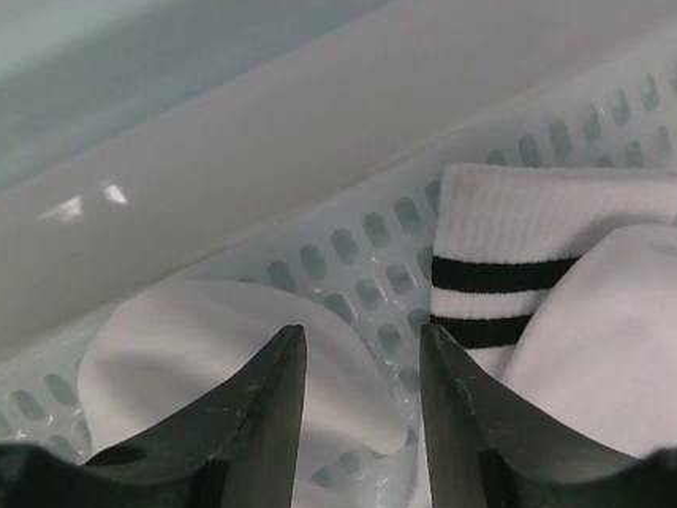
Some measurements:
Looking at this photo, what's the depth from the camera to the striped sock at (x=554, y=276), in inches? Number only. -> 6.8
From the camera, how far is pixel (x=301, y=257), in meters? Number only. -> 0.168
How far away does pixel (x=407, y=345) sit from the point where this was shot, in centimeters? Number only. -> 18.2
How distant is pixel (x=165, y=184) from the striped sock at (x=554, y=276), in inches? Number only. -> 4.3
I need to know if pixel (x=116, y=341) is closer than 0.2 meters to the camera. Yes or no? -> yes
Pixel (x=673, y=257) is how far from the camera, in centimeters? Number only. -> 17.2
